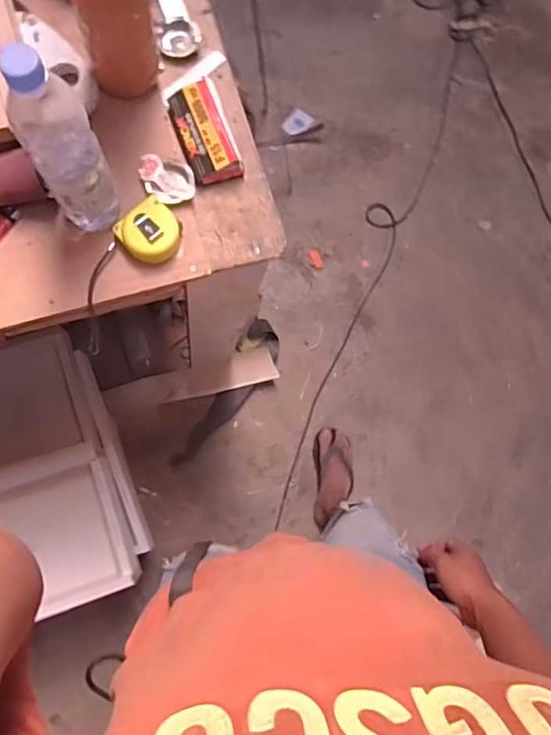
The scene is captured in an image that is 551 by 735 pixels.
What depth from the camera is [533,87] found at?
68.30 inches

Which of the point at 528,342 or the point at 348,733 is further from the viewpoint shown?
the point at 528,342

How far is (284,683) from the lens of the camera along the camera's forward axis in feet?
0.824

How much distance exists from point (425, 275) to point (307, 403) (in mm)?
495

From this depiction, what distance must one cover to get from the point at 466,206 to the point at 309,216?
1.528ft

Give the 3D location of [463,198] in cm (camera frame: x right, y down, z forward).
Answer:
(55.0, -49.5, 158.3)

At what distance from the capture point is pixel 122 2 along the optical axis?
0.537 m

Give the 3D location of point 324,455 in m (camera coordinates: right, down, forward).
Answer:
(0.122, 0.219, 1.350)

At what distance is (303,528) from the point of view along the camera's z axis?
1355 millimetres

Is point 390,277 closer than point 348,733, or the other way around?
point 348,733

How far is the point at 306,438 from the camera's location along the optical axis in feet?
4.573

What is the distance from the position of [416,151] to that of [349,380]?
0.715m

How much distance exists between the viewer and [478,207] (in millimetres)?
1573

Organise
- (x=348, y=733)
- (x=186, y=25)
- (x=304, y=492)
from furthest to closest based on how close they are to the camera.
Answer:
(x=304, y=492) > (x=186, y=25) > (x=348, y=733)

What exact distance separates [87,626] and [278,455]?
2.104ft

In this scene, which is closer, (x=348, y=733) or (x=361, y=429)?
(x=348, y=733)

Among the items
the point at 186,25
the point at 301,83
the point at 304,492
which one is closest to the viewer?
the point at 186,25

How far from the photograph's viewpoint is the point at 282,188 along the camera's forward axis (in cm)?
150.0

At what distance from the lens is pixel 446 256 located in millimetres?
1518

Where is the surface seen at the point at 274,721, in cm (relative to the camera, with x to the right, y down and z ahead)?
(0.0, 14.8, 22.6)

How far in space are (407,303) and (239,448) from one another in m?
0.608

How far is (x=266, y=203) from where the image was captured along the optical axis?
67.9 cm

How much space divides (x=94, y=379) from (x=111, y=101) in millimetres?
673
